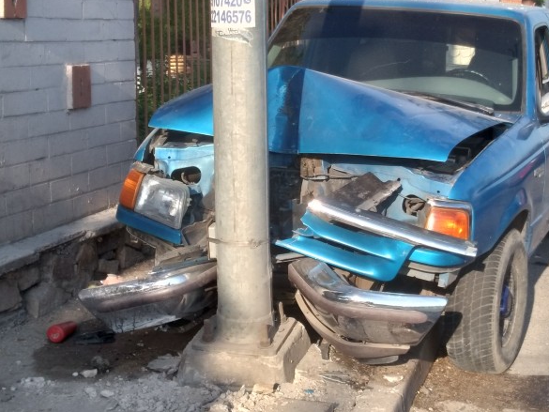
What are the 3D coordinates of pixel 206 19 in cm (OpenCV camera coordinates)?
(-58, -161, 790)

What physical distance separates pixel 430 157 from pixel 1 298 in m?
2.59

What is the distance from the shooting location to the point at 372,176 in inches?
176

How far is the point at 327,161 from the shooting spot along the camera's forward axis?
15.2 feet

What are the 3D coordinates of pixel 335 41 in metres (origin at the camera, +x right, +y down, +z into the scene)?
(0.39, -1.04, 5.78)

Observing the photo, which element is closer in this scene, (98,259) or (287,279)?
(287,279)

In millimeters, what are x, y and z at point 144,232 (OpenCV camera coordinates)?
(-684, 137, 4858)

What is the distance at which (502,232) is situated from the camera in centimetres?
464

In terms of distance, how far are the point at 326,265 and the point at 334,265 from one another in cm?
10

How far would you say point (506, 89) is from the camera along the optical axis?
547cm

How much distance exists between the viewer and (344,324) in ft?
13.6

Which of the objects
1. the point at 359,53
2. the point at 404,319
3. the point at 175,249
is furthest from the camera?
the point at 359,53

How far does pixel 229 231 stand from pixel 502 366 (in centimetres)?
177

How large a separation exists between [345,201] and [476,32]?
78.4 inches

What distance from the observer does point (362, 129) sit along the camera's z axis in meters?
4.40

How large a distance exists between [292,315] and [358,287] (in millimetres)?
884

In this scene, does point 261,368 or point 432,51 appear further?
point 432,51

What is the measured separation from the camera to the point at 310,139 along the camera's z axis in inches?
176

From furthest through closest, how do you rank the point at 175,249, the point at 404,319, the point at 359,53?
the point at 359,53 > the point at 175,249 > the point at 404,319

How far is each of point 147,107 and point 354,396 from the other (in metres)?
3.43

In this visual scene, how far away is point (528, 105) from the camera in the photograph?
17.6 feet

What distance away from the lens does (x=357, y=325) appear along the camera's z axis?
13.4ft
